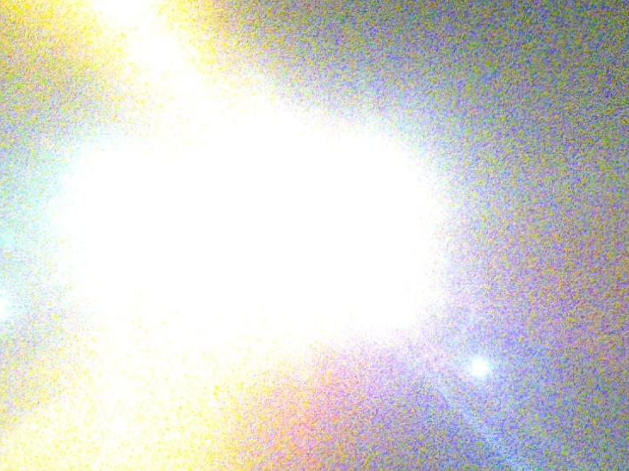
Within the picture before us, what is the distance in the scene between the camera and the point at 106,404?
25.9 metres

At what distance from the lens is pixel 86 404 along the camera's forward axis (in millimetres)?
25882

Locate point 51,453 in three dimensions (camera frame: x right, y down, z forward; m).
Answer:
(-1.81, 1.49, 20.21)

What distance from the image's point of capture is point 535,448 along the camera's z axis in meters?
21.0

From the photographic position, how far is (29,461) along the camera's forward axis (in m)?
19.0

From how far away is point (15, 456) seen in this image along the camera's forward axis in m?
20.5

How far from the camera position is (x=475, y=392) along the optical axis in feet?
92.4

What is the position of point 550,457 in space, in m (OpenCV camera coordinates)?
(1.59, 1.49, 19.90)

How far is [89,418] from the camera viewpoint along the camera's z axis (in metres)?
24.1

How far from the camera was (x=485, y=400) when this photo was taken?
26973mm

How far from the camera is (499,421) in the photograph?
24.0m
